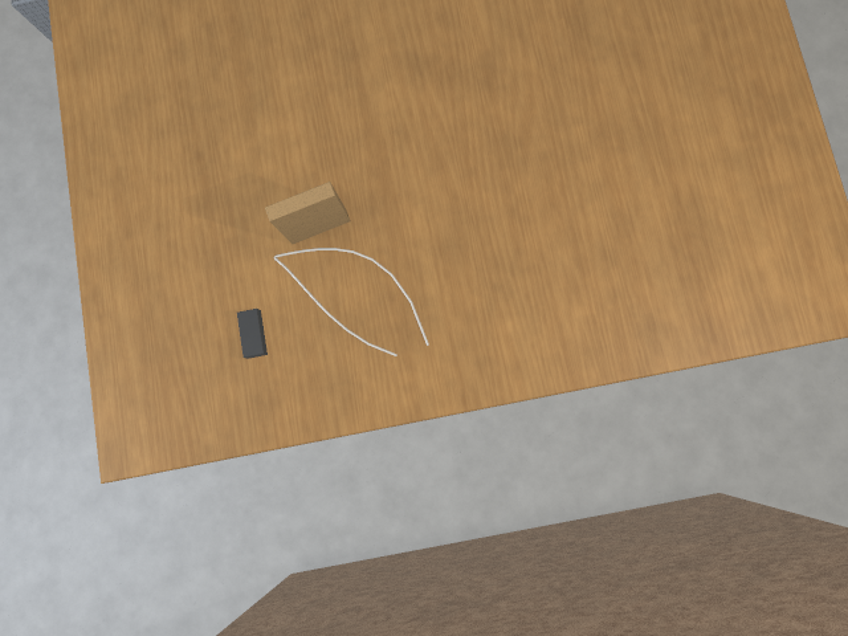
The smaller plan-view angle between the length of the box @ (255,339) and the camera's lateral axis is 79°.
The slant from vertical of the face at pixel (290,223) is 0°.
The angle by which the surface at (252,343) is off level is 0°.
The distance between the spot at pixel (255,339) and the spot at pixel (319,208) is 21 centimetres.
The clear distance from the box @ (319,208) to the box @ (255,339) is 11 centimetres.
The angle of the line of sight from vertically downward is 10°.
